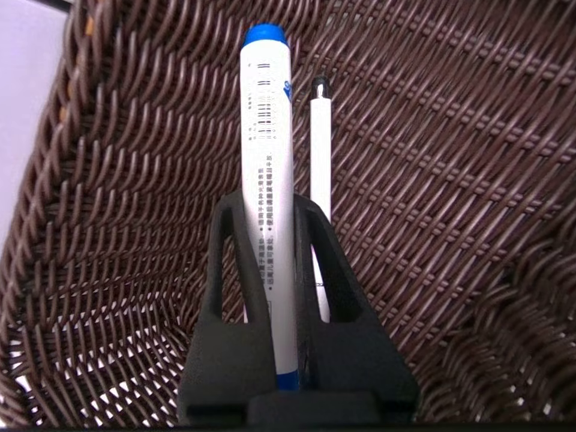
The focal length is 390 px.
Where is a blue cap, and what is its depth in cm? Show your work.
Pixel: (266, 32)
Edges: (246, 34), (284, 34)
Size in the image = 284 - 246 = 38 px
True size: about 1.6 cm
Distance = focal length * true size / size in the image = 390 * 1.6 / 38 = 16.4 cm
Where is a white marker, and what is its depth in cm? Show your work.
Pixel: (266, 68)
Edges: (244, 207), (292, 206)
Size in the image = sqrt((292 - 244)^2 + (207 - 206)^2) = 48 px
True size: about 1.9 cm
Distance = focal length * true size / size in the image = 390 * 1.9 / 48 = 15.4 cm
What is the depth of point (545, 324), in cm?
11.6
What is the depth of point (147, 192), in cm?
17.5
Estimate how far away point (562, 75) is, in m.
0.130
